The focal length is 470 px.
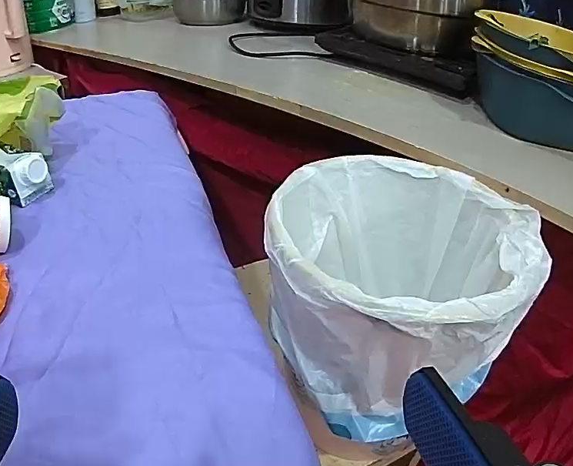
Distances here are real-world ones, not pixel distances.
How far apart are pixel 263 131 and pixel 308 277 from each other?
1.532 feet

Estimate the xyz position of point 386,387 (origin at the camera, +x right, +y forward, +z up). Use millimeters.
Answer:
(85, 373, -124)

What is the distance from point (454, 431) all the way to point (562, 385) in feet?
2.278

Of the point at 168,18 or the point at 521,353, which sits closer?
the point at 521,353

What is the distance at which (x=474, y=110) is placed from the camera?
650 millimetres

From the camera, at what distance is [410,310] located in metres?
0.318

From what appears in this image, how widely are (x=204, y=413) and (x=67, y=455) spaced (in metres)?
0.089

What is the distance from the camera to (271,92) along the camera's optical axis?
637 millimetres

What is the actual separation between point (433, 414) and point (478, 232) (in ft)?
1.372

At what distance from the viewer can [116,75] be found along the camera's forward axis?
88.8 cm

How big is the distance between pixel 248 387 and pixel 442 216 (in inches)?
12.43

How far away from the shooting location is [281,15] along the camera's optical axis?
3.022 ft

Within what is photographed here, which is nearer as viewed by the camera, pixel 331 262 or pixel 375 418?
pixel 375 418

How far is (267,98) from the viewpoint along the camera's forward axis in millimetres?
630

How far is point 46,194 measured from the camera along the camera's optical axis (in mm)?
462

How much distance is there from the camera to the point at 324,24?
943 millimetres

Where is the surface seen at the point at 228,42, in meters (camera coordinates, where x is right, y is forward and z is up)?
(-0.105, 0.878, 0.372)

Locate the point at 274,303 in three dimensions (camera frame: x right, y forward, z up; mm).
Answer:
(-10, 413, -61)

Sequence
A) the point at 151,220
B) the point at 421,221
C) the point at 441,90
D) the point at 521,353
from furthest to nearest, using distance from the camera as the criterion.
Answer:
the point at 441,90 → the point at 521,353 → the point at 421,221 → the point at 151,220

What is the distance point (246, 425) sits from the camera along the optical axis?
275 millimetres

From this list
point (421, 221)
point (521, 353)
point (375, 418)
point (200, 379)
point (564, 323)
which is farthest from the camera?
point (521, 353)

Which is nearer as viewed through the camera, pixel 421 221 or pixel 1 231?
pixel 1 231

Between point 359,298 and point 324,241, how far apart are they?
0.207 meters
